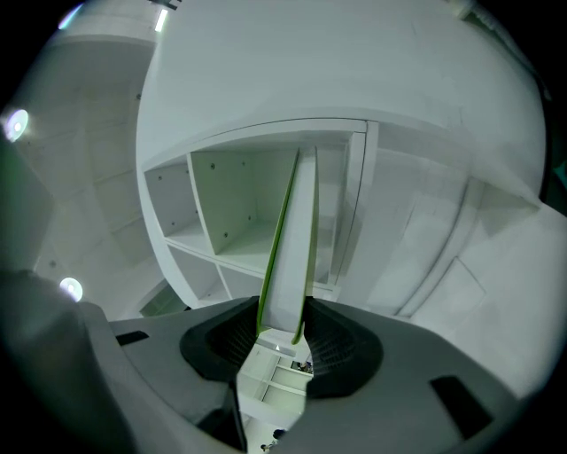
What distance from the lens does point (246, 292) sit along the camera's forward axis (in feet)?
1.665

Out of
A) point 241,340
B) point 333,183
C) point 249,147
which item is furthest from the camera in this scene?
point 333,183

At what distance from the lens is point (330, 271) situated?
22.9 centimetres

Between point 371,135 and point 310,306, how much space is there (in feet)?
0.611

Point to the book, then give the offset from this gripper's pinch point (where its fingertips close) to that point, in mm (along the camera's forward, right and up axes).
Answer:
(293, 231), offset (8, 15, 48)

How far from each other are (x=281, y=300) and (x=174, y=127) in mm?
842

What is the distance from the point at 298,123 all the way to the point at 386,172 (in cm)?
32.5

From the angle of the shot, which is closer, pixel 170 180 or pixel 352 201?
pixel 352 201

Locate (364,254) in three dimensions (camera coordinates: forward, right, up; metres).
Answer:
(0.442, 0.295, -0.101)

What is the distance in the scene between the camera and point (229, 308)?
70 mm

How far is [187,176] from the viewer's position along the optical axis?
465mm

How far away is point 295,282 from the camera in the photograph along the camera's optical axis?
94 mm

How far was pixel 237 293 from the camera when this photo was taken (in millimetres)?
450

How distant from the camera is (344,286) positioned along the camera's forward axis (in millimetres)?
535

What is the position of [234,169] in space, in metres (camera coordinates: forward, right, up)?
(0.341, -0.137, 0.156)

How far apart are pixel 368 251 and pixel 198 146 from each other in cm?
56.8

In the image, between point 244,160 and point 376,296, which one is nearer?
point 244,160

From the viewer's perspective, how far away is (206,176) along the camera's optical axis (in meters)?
0.265
